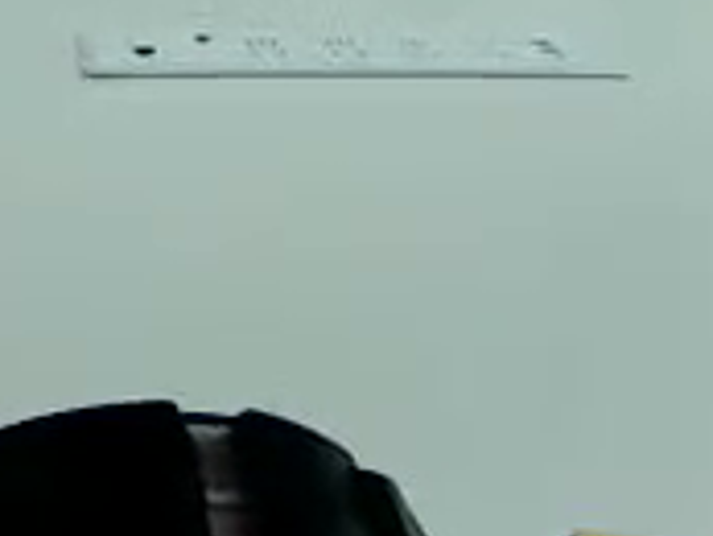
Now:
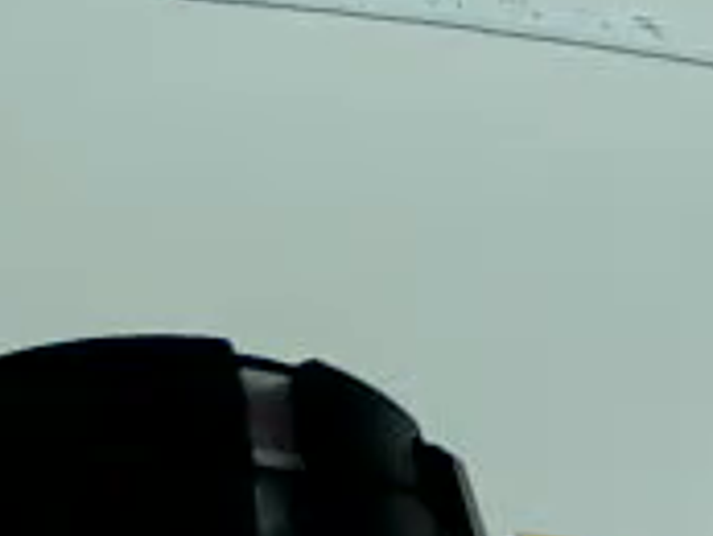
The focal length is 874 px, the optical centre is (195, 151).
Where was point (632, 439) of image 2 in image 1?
[576, 442]
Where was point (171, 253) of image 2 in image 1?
[118, 325]
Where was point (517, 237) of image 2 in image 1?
[444, 269]
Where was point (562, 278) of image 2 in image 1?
[492, 302]
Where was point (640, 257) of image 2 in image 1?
[566, 272]
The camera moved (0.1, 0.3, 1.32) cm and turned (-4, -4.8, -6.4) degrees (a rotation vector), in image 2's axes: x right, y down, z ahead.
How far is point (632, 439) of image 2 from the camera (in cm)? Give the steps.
Same point in image 1: (576, 442)
Lens distortion: too large to triangulate
Estimated depth ≈ 18.9 cm
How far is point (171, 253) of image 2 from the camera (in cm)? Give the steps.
Same point in image 1: (118, 325)
Lens distortion: small
Corrected for the turn = (118, 325) rotated by (4, 4.8, 6.4) degrees = (177, 256)
Shift in x = 177 - 171 = 6 px, too small to triangulate
Estimated depth ≈ 23.3 cm
